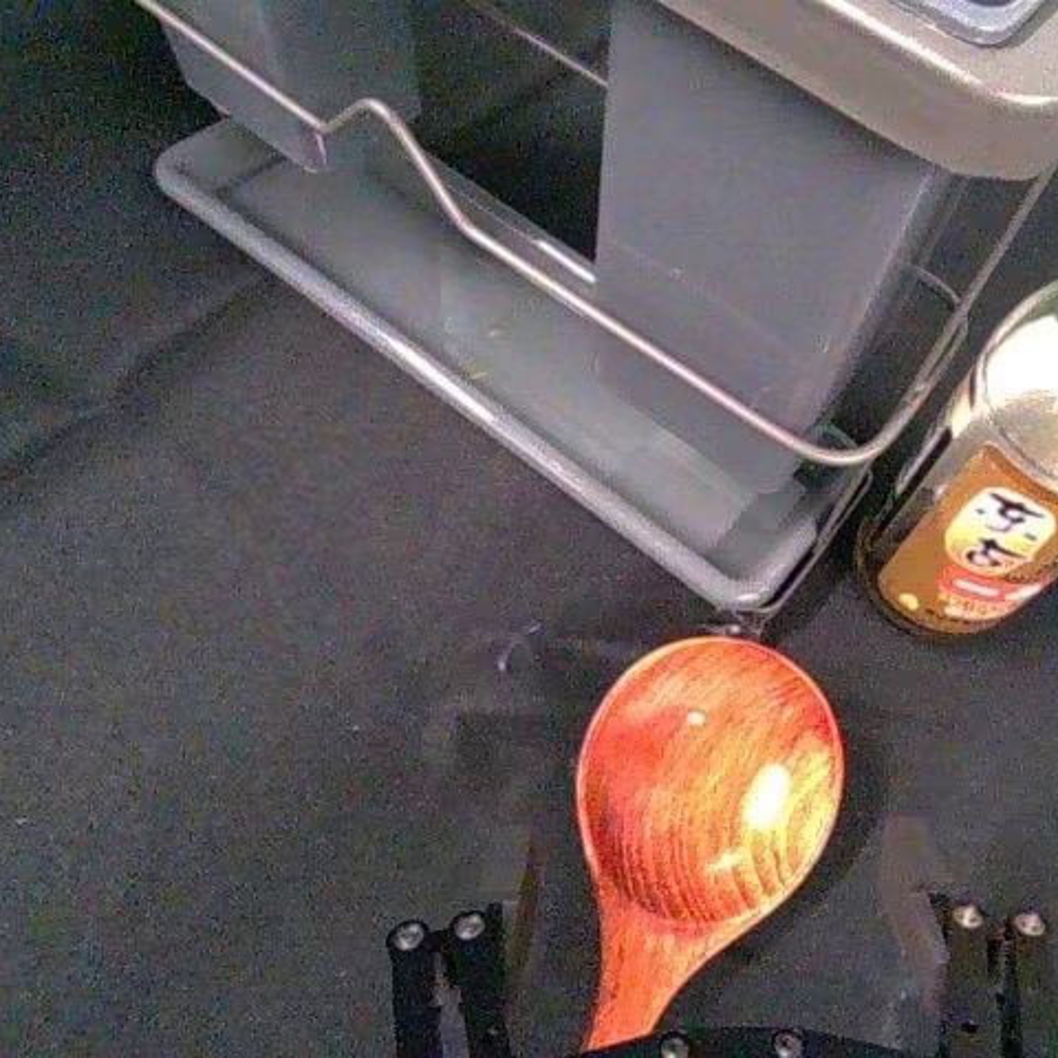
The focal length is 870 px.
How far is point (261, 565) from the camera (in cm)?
23.2
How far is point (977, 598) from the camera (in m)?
0.214
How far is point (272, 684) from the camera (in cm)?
21.9
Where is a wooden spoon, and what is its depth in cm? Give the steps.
Position in the image: (713, 750)
Edge pixels: (586, 844), (828, 838)
Apparent size = sqrt((828 - 586)**2 + (844 - 838)**2) = 242 px
Actual size ~ 5.5 cm
Distance = focal length * actual size / apparent size = 870 * 5.5 / 242 = 19.8 cm
